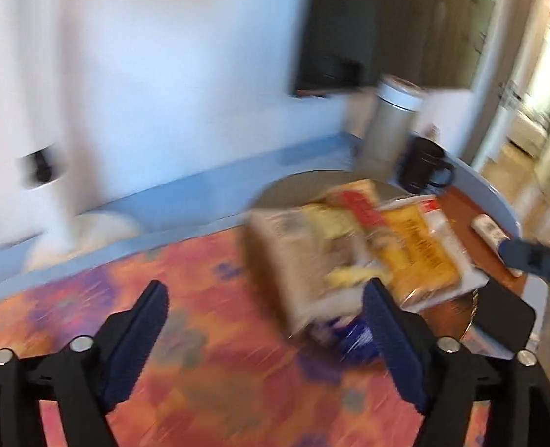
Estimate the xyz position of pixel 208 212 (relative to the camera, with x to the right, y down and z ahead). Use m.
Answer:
(-0.092, -0.015, 0.415)

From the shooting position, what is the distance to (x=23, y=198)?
287 millimetres

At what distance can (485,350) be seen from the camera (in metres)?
0.302

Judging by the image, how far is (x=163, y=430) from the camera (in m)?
0.201

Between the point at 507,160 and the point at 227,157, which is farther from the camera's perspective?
the point at 507,160

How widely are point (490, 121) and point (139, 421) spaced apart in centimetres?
214.5

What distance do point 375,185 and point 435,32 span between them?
46.4 centimetres

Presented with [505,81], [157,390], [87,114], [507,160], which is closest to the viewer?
[157,390]

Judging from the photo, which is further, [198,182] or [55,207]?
[198,182]

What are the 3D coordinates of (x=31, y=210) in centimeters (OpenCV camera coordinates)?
(-32.0, -1.3, 30.4)

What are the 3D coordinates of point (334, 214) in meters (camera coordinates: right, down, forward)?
(0.056, -0.008, 0.281)

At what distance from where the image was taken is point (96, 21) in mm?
229

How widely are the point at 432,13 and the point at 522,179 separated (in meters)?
3.981

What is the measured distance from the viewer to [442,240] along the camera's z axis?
26.9 centimetres

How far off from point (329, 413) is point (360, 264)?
0.144 m

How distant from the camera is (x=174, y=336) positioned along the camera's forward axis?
0.269 metres

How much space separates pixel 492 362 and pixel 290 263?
195mm

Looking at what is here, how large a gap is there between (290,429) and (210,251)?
8.49 inches

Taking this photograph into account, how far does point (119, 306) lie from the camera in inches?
10.42

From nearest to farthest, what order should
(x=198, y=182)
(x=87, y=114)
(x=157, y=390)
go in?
(x=157, y=390) → (x=87, y=114) → (x=198, y=182)

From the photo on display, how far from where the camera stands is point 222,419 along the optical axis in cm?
22.2

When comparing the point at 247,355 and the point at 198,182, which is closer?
the point at 247,355

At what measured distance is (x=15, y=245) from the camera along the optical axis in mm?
300
